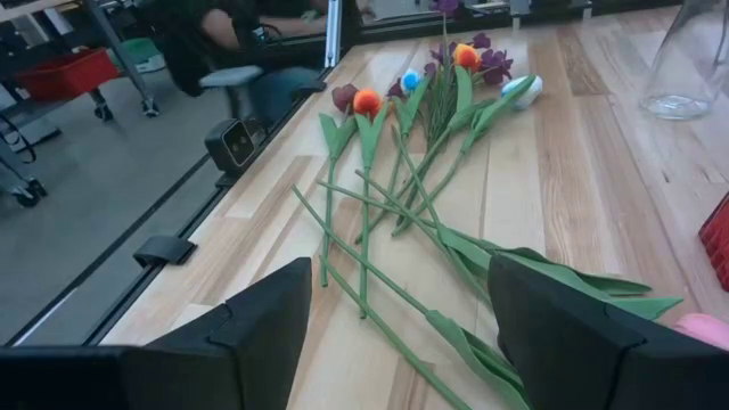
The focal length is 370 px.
What is the distance between the camera and the flowers near column 422, row 171 (cm)? Tell me briefly.
36.4 cm.

Do I correct left or right to get aligned with the flowers near column 422, row 171? Tell me briefly.
Right, no doubt.

